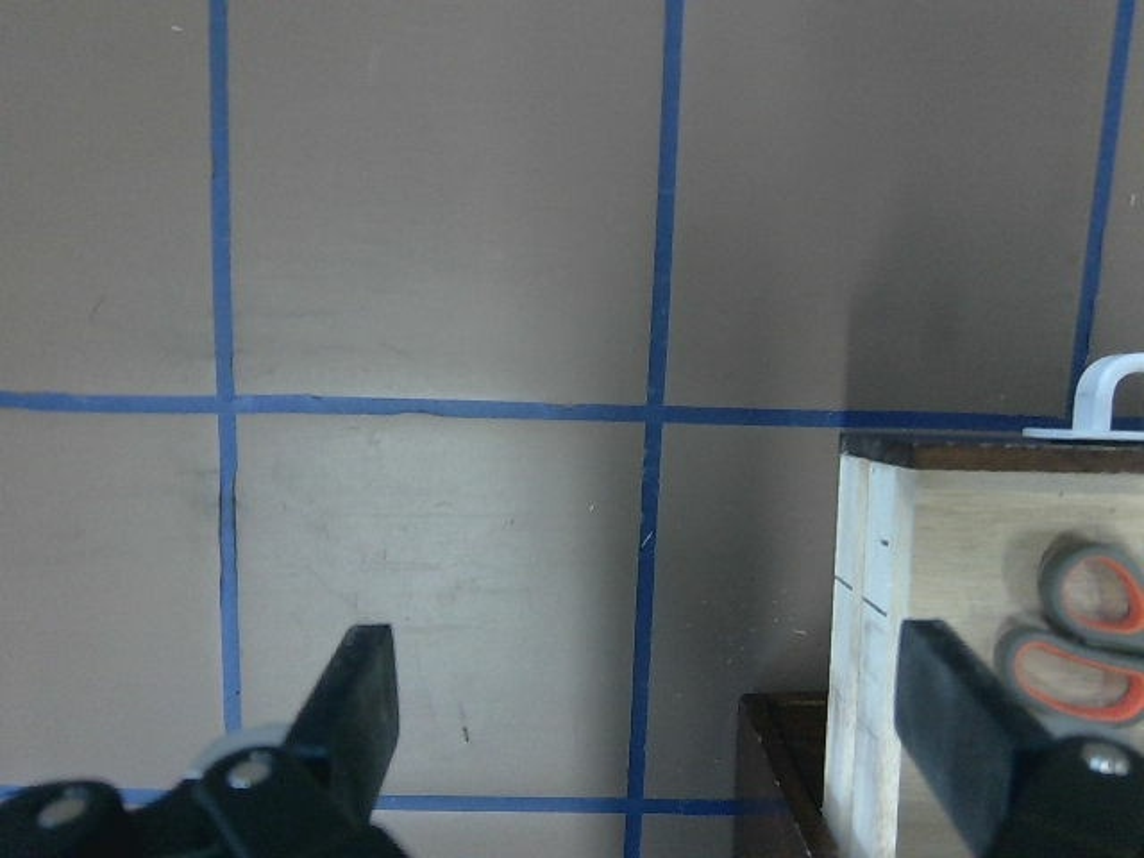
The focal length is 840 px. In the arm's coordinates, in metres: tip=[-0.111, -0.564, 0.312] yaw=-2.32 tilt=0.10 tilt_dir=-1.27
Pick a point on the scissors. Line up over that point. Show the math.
Scissors: pixel (1078, 669)
Spot straight below the gripper: (592, 429)
Error right in the picture: about 0.207 m
Error up in the picture: about -0.095 m
Picture right, in the arm's axes = (cos(yaw), sin(yaw)) = (cos(-2.32), sin(-2.32)) = (-0.681, -0.732)
Picture up, in the arm's axes = (-sin(yaw), cos(yaw)) = (0.732, -0.681)
Move = error right * picture right + error up * picture up = 0.207 * (-0.681, -0.732) + (-0.095) * (0.732, -0.681) = (-0.211, -0.087) m
Target = tip + move = (-0.111, -0.564) + (-0.211, -0.087) = (-0.322, -0.651) m
Distance to move = sqrt((-0.211)^2 + (-0.087)^2) = 0.228 m
Lined up before the move (within 0.02 m)? 0.228 >= 0.02, so no
